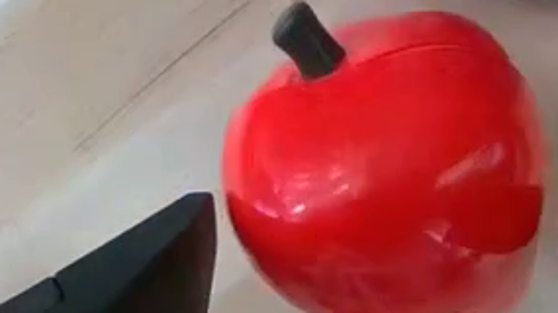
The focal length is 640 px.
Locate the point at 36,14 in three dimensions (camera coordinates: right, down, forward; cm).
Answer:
(-5.9, -3.5, 16.0)

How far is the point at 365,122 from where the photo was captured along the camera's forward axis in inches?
3.41

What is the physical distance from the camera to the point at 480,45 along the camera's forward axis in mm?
92

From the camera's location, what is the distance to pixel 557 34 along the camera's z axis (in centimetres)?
13.4

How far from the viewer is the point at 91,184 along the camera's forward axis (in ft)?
0.538

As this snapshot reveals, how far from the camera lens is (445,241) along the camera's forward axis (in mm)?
87

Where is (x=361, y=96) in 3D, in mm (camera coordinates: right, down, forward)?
(12, -8, 88)

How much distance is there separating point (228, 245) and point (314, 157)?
76mm

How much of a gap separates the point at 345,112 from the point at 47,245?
0.109 metres

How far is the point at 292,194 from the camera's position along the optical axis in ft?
0.296

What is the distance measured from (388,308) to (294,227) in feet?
0.062

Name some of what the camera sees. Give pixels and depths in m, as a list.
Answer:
- glossy red apple (384, 196): 0.086 m

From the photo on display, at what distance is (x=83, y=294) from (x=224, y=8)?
92 mm

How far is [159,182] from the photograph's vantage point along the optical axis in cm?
16.0

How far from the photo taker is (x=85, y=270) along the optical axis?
0.078 m

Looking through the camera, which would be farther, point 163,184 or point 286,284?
point 163,184

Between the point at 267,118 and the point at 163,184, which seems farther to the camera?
the point at 163,184

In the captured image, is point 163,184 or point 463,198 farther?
point 163,184
